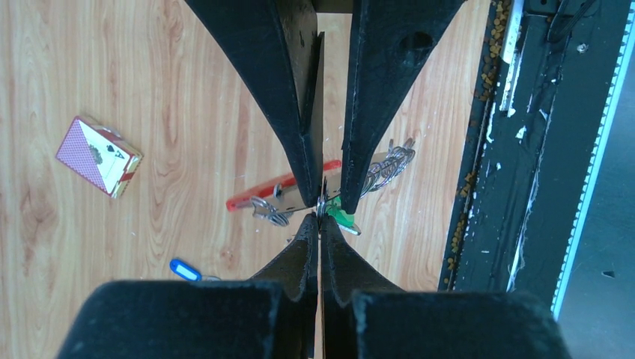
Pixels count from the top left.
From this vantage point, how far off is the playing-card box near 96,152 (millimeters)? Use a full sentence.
The camera is separated from the playing-card box near 96,152 by 404 mm.
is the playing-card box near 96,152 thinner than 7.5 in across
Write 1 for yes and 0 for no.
1
